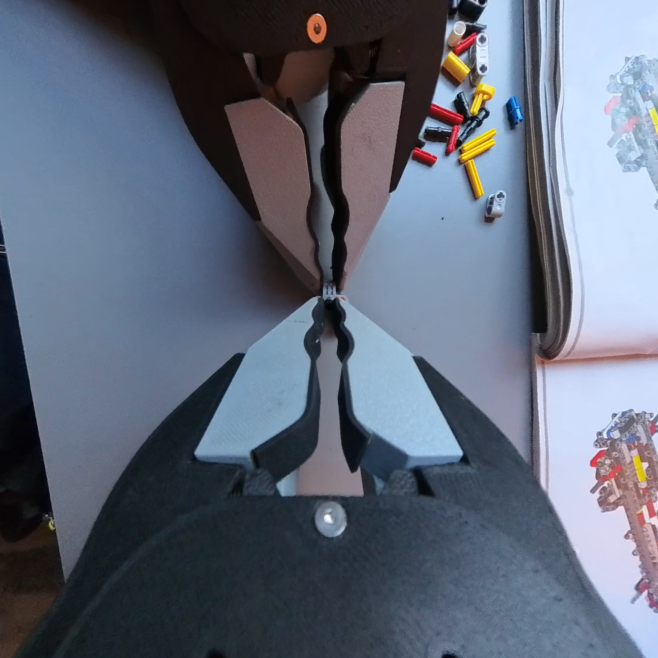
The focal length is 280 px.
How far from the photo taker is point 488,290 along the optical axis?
18.5 cm

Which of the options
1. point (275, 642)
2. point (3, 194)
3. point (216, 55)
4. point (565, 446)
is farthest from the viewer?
point (565, 446)

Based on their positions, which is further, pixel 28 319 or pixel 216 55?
pixel 28 319

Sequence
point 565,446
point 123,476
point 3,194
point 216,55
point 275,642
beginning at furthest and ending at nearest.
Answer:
point 565,446, point 3,194, point 216,55, point 123,476, point 275,642

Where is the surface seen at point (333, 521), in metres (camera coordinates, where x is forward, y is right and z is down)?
(0.053, 0.001, 0.037)

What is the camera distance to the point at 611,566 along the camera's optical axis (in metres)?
0.203

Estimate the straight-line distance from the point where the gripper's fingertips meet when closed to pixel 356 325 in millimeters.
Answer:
45

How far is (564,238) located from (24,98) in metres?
0.320

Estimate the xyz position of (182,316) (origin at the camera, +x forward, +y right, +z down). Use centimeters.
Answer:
(17.3, -9.2, -0.8)

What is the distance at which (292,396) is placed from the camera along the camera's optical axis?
7.9 centimetres

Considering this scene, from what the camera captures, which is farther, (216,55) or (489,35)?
(489,35)

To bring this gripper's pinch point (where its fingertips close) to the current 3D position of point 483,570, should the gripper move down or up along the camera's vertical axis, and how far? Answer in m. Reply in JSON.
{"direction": "down", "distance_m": 0.052}

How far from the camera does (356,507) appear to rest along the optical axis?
0.168 ft

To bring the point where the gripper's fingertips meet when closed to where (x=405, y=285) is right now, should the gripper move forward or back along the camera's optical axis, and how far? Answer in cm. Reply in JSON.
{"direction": "forward", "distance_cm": 2.9}

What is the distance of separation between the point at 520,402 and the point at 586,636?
0.183 metres

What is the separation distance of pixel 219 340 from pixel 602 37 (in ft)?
0.986

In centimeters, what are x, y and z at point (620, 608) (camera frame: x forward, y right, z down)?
(20.6, 21.8, 20.9)

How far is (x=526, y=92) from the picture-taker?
17.5cm

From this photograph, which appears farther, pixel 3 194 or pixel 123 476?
pixel 3 194

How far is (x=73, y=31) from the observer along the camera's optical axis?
15.6 centimetres

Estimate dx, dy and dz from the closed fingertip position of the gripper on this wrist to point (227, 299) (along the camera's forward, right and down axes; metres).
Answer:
(0.022, -0.064, -0.005)

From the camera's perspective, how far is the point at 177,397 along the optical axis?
0.580ft

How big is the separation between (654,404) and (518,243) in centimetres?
15.1

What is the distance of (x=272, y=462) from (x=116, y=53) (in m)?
0.238

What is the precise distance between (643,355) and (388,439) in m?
0.238

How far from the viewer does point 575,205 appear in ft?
0.535

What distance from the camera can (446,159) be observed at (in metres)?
0.177
